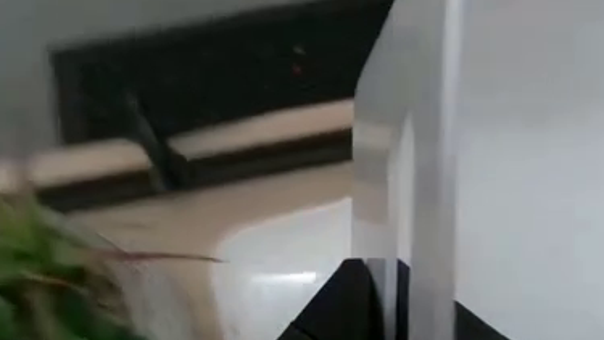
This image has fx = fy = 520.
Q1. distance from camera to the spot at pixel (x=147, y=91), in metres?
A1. 0.411

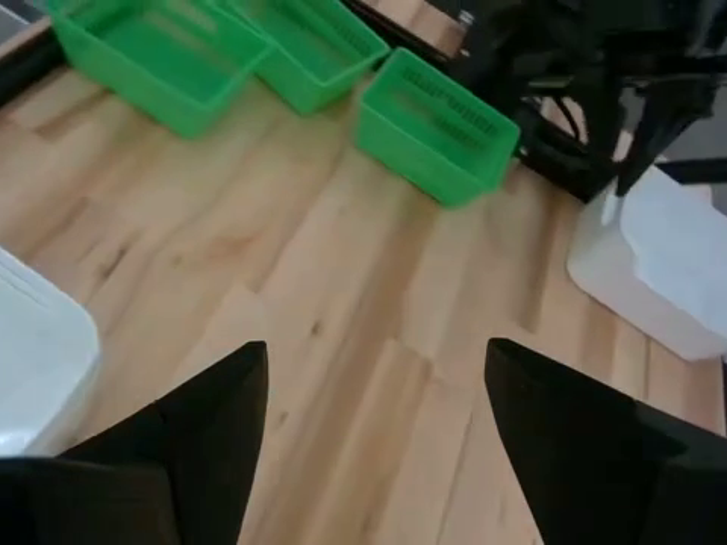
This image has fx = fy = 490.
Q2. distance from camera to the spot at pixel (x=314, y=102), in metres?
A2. 0.481

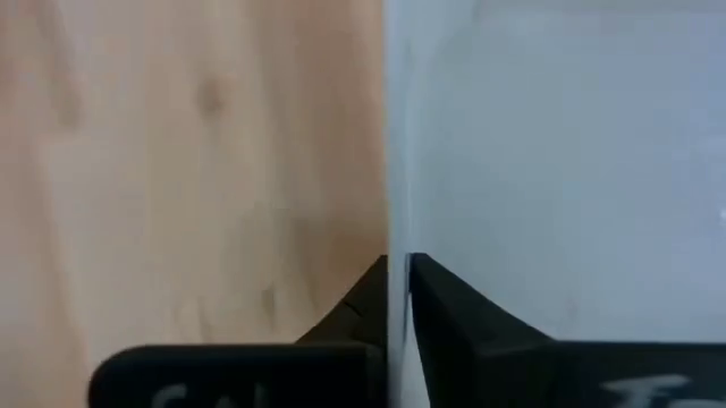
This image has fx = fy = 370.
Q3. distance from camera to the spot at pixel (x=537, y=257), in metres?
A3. 0.119

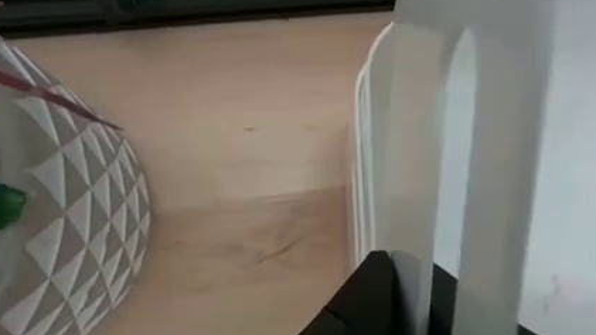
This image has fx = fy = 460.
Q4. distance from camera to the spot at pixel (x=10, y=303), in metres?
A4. 0.116

